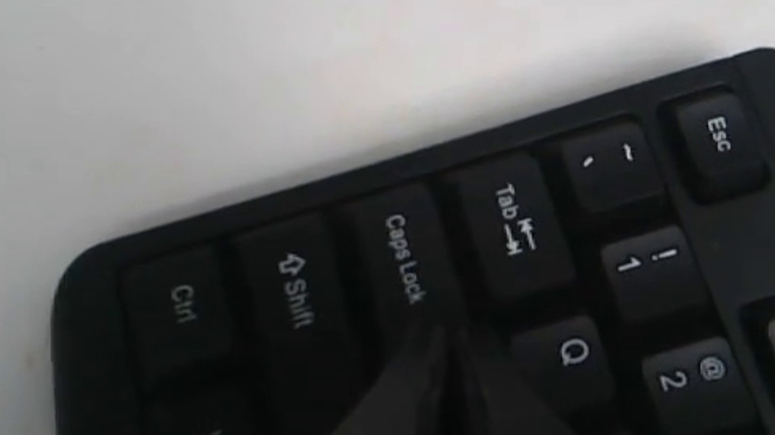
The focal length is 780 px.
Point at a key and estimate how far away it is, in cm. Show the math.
Pixel: (175, 297)
Edges: (164, 258), (192, 368)
Size in pixels = √((192 - 164)² + (368 - 258)²) = 114 px
Physical size ≈ 2.0 cm
Depth = focal length × physical size / size in pixels = 780 × 2.0 / 114 = 13.7 cm
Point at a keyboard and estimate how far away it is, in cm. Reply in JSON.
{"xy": [663, 243], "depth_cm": 12.9}
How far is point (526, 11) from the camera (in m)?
0.166
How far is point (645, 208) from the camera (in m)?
0.132
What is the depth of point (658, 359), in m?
0.124
